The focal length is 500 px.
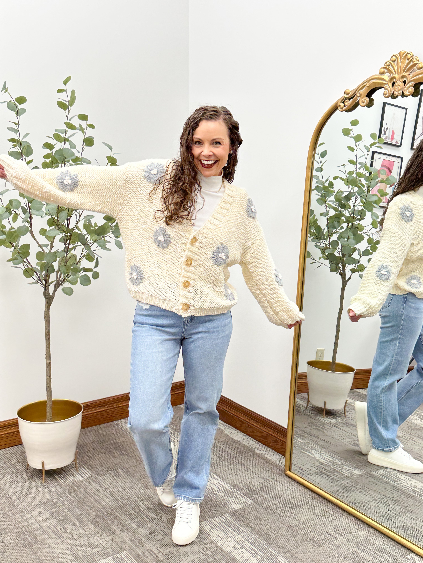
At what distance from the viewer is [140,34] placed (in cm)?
249

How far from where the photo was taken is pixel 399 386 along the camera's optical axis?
70.7 inches

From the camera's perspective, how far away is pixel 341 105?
6.01ft

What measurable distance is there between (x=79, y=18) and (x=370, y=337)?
1889 millimetres

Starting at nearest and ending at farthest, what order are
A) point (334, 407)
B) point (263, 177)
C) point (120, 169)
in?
point (120, 169)
point (334, 407)
point (263, 177)

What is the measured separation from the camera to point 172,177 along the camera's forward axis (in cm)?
158

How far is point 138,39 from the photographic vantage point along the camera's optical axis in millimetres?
2482

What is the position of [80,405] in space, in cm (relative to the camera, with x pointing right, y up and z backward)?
(-58, -55, -223)

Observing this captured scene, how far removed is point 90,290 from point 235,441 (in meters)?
1.03

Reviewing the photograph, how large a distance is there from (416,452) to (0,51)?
2.24 meters

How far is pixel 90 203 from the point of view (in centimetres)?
159

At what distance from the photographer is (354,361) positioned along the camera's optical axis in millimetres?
1854

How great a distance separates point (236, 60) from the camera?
2406 mm

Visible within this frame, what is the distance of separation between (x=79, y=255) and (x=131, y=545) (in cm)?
134

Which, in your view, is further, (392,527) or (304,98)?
(304,98)

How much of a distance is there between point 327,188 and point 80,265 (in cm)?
124

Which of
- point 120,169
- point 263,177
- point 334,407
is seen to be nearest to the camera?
point 120,169

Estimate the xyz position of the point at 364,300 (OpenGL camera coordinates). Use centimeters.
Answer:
(54, -7, -178)

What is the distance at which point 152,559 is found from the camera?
1.61 m

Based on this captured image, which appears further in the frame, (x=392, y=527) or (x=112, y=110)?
(x=112, y=110)

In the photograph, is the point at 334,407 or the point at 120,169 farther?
the point at 334,407

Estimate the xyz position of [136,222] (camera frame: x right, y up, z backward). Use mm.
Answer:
(-242, 190, -1626)

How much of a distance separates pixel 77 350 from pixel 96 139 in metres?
1.03
